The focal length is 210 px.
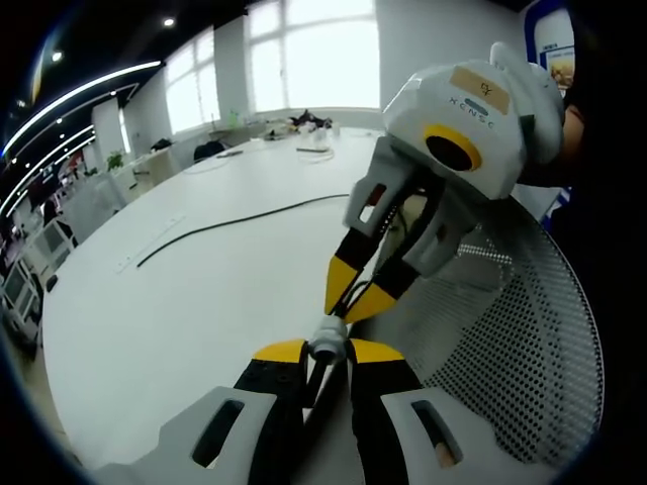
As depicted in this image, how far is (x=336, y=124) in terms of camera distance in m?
1.49

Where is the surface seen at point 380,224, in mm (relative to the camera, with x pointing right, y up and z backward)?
(35, 13, -136)

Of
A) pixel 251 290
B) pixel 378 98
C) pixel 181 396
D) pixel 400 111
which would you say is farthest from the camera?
pixel 378 98

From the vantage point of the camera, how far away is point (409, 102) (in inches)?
2.66

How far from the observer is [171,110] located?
2.65 metres

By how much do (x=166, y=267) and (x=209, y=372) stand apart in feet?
0.95

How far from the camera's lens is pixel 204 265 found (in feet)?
1.28

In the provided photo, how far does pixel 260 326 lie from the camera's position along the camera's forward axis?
287 mm

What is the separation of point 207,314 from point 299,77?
2.63m

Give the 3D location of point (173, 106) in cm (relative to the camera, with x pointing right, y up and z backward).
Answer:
(-286.7, 257.9, -259.3)

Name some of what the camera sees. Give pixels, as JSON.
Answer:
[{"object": "cable gland", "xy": [325, 338]}]

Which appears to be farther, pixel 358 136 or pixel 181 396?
pixel 358 136

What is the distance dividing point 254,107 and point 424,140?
9.855 feet

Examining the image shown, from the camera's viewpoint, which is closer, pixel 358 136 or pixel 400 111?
pixel 400 111

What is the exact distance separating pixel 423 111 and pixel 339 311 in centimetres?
13.7

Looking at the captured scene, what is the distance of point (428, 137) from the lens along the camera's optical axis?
0.237 ft

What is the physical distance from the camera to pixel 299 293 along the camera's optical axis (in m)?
0.34

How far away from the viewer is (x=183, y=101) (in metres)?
2.50
